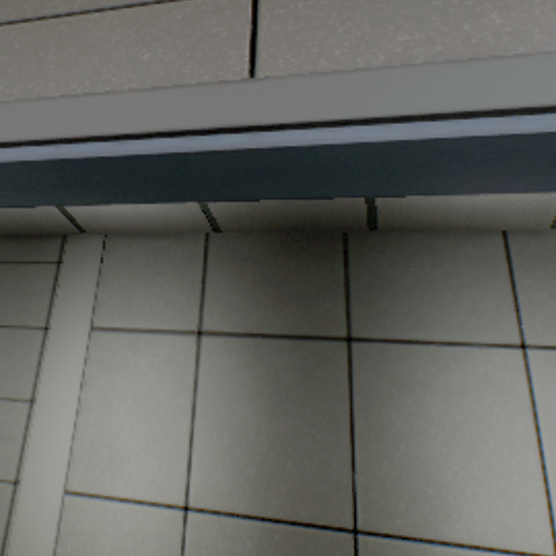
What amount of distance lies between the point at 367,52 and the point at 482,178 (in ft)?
0.93

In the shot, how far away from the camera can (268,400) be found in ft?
13.8

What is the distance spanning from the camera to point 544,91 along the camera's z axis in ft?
3.43

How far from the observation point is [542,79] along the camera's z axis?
1052 millimetres

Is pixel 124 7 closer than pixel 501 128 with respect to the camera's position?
No

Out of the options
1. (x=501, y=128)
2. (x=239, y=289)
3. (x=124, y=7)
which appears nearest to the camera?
(x=501, y=128)

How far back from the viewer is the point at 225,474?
411cm

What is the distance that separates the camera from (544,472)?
3.95 m

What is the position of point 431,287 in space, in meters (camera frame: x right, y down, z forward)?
(0.87, 0.01, 4.32)

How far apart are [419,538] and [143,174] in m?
3.20

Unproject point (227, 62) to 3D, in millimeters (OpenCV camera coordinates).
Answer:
(-90, -397, 1170)

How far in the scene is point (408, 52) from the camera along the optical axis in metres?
1.12

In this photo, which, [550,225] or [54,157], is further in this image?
[550,225]

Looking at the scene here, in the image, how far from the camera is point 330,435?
4.12 m

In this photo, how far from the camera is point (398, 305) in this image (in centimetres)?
431

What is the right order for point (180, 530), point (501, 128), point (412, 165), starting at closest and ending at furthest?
1. point (501, 128)
2. point (412, 165)
3. point (180, 530)

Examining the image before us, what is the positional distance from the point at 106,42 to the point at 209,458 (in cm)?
328

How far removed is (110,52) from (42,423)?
141 inches

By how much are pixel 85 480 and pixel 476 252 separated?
2.75 metres

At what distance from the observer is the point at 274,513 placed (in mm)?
4016

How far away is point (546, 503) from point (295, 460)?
122 cm

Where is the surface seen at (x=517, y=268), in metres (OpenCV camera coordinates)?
(1.34, -0.11, 4.30)
